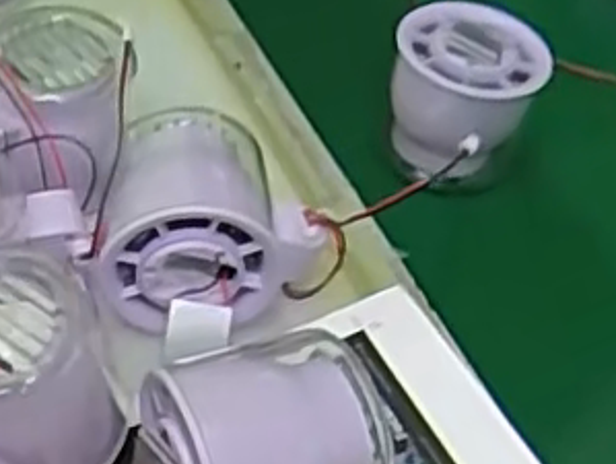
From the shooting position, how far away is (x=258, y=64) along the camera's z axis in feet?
1.733

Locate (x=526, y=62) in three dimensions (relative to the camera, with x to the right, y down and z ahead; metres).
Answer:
(0.084, -0.066, 0.468)

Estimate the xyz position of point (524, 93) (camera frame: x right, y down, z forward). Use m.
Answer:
(0.082, -0.053, 0.465)

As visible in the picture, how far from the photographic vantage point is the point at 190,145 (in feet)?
1.279

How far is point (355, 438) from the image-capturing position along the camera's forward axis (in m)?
0.325

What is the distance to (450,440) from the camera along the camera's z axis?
382 millimetres

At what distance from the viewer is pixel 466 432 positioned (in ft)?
1.248

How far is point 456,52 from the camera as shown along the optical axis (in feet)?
1.518

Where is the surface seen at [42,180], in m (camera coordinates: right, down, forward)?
(-0.090, -0.018, 0.388)

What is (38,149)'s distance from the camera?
1.256 ft

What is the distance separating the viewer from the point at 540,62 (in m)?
0.471

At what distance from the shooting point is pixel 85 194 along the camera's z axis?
401mm
